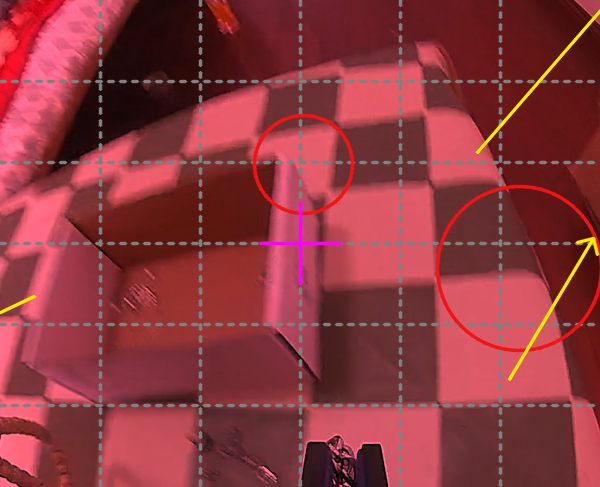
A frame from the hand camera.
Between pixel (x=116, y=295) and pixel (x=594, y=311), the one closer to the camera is pixel (x=116, y=295).
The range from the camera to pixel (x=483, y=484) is 20.9 cm.
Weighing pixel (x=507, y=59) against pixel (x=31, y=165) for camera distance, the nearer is pixel (x=31, y=165).
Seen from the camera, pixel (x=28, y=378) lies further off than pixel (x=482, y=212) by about 5.2 cm.
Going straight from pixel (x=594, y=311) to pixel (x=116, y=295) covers 69.8 cm.
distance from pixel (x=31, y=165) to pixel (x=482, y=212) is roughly 68.3 cm
